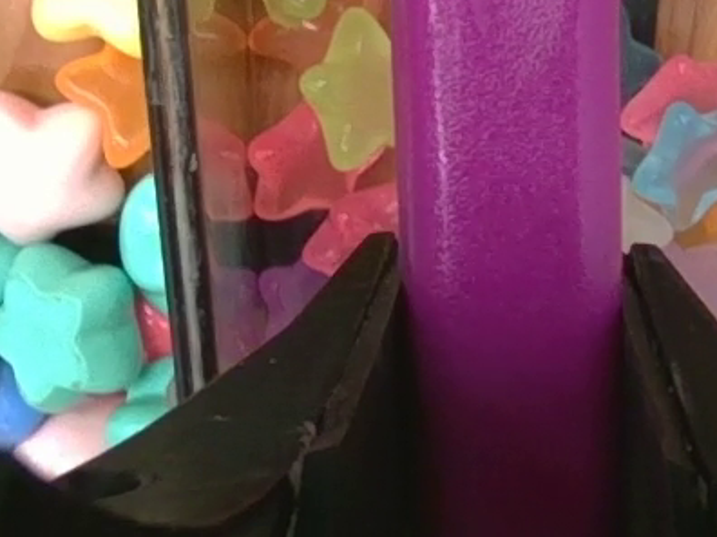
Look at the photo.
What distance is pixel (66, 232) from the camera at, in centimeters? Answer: The camera sees pixel (66, 232) at a depth of 17.9 centimeters.
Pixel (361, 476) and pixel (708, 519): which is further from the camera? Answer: Checking pixel (361, 476) against pixel (708, 519), the farther from the camera turns out to be pixel (361, 476).
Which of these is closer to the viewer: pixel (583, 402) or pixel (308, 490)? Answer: Measured from the camera, the closer of pixel (583, 402) and pixel (308, 490) is pixel (308, 490).
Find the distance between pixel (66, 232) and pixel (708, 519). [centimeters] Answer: The straight-line distance between pixel (66, 232) and pixel (708, 519) is 13.0 centimeters.
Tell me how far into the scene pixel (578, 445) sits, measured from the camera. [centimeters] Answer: The camera sees pixel (578, 445) at a depth of 11.2 centimeters.
